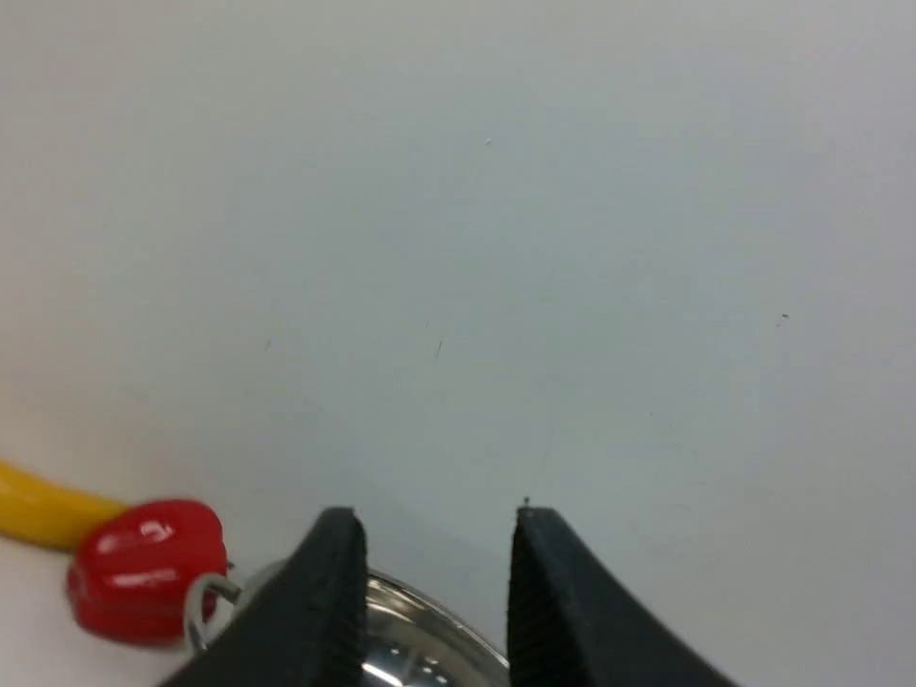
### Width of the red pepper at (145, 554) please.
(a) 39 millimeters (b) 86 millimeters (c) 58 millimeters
b

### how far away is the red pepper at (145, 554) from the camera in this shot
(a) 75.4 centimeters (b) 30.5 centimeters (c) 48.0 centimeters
c

